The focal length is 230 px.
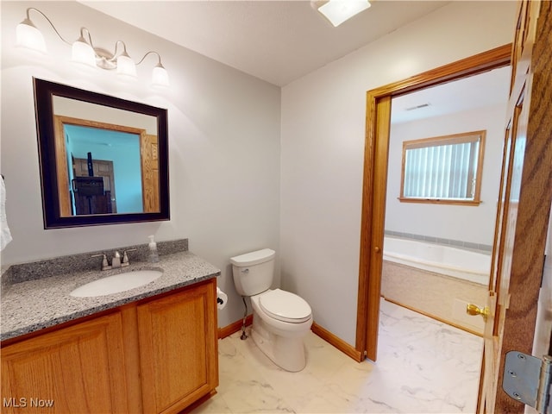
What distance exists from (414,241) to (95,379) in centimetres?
372

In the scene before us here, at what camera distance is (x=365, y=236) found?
169 centimetres

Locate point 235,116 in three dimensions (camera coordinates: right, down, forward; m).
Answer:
(-0.35, -0.77, 1.94)

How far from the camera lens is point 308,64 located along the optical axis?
1.84 meters

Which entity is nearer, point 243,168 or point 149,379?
point 149,379

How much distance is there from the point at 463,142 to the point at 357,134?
225cm

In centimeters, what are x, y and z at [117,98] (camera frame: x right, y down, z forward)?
(-94, -64, 136)

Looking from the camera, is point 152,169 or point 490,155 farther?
point 490,155

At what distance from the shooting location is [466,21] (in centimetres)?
121

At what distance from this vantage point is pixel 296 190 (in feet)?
7.15

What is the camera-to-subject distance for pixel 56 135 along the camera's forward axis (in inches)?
47.3

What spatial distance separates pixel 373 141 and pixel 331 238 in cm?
82

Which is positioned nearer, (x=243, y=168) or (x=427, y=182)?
(x=243, y=168)

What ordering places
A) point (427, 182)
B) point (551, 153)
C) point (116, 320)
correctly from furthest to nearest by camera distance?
1. point (427, 182)
2. point (116, 320)
3. point (551, 153)

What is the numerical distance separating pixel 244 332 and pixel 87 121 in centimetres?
195

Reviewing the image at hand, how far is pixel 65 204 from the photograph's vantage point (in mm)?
1242

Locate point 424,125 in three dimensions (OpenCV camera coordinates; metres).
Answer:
(2.12, -1.16, 3.27)

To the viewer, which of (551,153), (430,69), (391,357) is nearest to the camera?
(551,153)

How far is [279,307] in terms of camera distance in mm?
1723

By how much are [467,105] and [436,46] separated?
1981mm

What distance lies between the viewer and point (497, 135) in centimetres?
272

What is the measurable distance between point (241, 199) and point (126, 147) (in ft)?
3.05

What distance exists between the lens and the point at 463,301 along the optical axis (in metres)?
2.16
